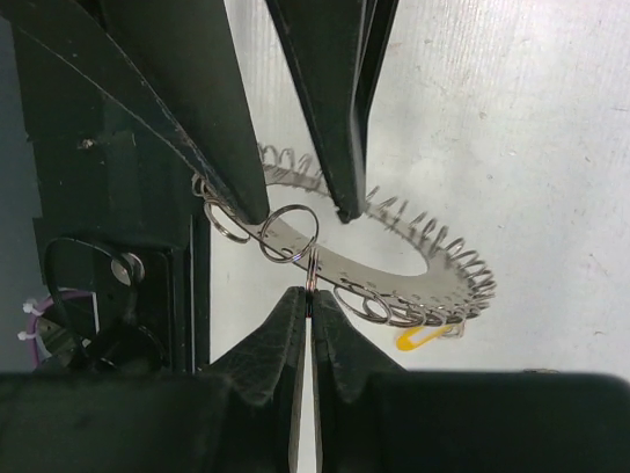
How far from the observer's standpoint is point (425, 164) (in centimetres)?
32.8

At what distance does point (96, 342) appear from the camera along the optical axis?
369 mm

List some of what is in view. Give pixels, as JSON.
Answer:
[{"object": "ring", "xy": [407, 276]}]

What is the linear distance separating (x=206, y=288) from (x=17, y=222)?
7.04 inches

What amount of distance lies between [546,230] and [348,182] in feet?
0.871

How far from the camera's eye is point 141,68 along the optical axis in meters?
0.092

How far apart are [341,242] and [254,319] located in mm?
105

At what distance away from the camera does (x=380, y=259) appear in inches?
14.03

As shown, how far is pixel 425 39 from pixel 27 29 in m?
0.268

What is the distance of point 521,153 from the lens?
0.315 m

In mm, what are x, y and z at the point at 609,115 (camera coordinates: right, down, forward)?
(195, -80, 298)

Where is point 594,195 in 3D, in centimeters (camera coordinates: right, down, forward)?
(19.6, -2.9, 31.6)

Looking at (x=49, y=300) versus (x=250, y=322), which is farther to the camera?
(x=49, y=300)

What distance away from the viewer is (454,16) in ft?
0.968

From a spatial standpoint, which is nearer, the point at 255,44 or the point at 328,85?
the point at 328,85

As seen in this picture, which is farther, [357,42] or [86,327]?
[86,327]

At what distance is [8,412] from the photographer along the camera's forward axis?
31mm

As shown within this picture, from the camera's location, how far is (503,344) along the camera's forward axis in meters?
0.363
